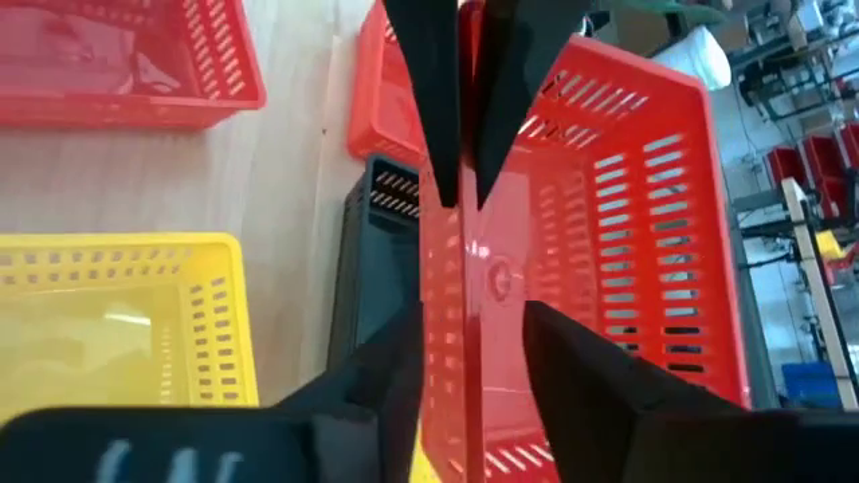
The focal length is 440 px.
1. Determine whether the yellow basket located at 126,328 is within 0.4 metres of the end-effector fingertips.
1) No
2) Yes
2) Yes
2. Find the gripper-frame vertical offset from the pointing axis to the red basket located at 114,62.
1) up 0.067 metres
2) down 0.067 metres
1) up 0.067 metres
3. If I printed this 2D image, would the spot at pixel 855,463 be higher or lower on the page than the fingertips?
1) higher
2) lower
2) lower
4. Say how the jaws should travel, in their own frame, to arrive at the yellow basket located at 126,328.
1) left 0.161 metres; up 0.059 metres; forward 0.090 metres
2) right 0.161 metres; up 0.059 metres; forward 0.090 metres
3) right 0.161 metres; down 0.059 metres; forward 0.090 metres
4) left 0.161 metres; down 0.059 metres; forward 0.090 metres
4) left 0.161 metres; down 0.059 metres; forward 0.090 metres
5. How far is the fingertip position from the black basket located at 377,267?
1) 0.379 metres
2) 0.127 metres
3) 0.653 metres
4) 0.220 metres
4) 0.220 metres
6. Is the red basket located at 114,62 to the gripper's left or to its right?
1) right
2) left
2) left
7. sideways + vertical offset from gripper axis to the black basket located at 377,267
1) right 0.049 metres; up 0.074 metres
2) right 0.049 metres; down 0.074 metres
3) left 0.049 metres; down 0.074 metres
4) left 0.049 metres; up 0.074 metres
3) left 0.049 metres; down 0.074 metres
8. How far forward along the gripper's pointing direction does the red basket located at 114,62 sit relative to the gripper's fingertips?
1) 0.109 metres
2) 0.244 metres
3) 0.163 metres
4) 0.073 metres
3) 0.163 metres
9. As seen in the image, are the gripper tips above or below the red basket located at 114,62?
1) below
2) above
1) below
